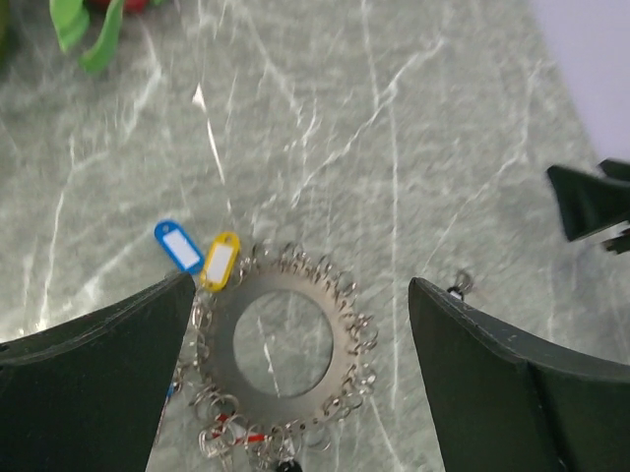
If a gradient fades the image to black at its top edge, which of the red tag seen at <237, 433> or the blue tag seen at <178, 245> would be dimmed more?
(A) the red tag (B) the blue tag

B

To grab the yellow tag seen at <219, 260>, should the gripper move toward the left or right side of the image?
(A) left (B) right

A

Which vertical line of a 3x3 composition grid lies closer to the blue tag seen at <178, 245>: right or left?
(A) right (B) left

B

